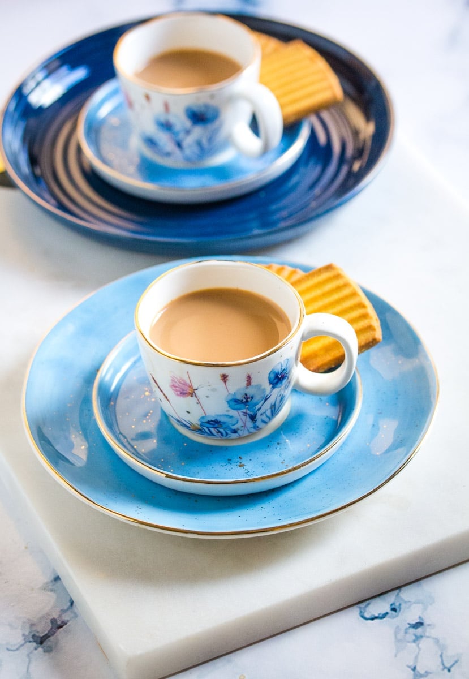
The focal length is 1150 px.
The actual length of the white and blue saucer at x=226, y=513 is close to 0.195 m.
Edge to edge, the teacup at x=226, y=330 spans 0.090 m.
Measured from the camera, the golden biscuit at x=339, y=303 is 0.594 m away.
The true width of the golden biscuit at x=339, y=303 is 0.050 m.
